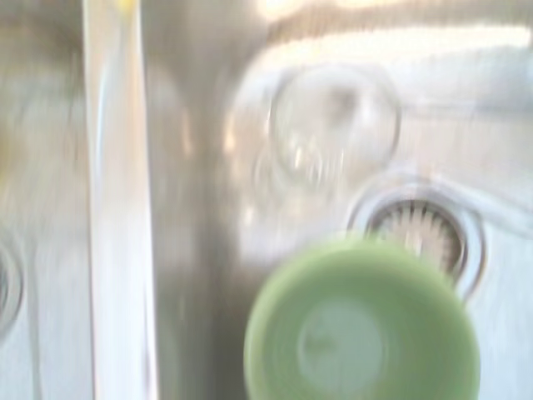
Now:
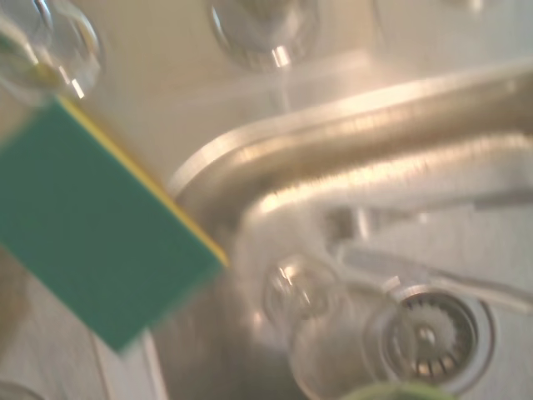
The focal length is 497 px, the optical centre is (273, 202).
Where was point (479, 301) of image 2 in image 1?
[473, 216]
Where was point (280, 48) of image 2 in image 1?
out of view
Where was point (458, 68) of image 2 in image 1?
out of view
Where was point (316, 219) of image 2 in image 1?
[319, 107]
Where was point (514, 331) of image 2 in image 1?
[507, 254]
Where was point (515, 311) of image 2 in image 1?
[510, 233]
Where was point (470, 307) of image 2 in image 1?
[464, 222]
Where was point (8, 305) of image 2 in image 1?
[2, 136]
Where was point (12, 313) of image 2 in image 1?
[3, 145]
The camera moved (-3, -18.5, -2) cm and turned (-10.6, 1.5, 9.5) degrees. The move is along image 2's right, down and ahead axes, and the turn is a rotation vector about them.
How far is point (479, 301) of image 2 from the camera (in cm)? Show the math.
In image 1: (473, 216)
Lens distortion: small
Without the rotation = (473, 216) rotated by (10.6, -1.5, -9.5) degrees = (453, 91)
Parallax in y = 91 - 301 = -210 px
Pixels from centre = 91 - 202 = -111 px
Depth = (focal length * move down - pixels from centre * move ahead) / parallax = (497 * (-18.5) - (-111) * (-2)) / (-210) = (-9194.5 - 222) / (-210) = -9416.5 / (-210) = 44.8 cm
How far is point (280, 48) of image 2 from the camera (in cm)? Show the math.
In image 1: out of view, so can't triangulate
Depth: about 43.2 cm
